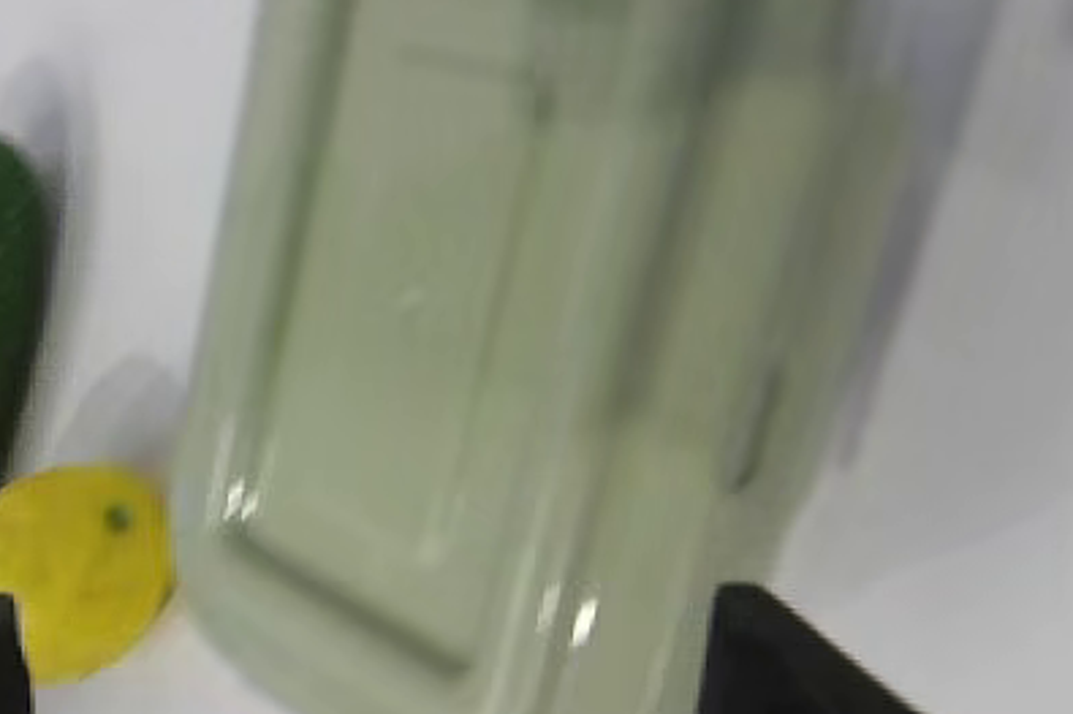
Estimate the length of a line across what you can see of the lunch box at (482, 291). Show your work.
Physical size ≈ 10.2 cm
Endpoints: (218, 243), (854, 359)
Size in the image = √((854 - 218)² + (359 - 243)²) = 646 px
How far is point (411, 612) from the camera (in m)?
0.199
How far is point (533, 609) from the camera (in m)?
0.182
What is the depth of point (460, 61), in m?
0.189
